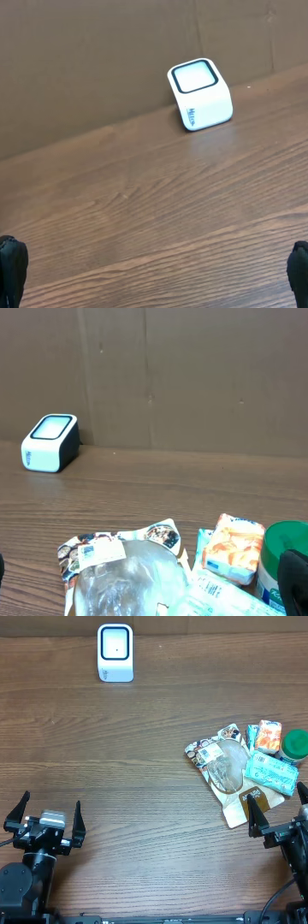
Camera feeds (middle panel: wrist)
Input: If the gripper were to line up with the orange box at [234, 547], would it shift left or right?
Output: right
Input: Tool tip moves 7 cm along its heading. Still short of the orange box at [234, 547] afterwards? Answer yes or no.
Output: Yes.
